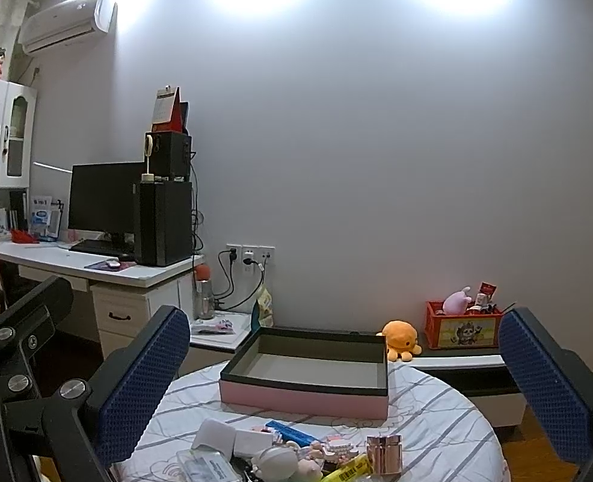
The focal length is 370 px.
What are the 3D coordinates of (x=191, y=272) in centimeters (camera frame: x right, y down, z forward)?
(-49.0, 15.0, 168.2)

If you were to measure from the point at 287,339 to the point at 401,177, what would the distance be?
3.509ft

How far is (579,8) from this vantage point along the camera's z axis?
1.27 metres

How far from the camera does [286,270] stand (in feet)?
5.73

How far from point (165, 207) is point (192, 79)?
71.2 centimetres

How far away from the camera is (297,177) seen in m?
1.68

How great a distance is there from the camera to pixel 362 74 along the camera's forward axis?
5.144 feet

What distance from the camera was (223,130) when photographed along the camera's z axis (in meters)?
1.73

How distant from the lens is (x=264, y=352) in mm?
787

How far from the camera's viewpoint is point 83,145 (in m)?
1.92

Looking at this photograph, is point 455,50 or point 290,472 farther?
point 455,50

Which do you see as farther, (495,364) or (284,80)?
(284,80)

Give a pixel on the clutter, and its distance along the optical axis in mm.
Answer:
(301, 466), 391 mm

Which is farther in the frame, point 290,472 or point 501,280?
point 501,280

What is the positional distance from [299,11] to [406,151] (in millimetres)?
888

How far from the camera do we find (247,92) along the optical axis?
1.68 meters

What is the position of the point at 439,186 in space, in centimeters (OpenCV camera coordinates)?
(64.2, -24.1, 156.5)

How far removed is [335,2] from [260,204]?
1.07 meters
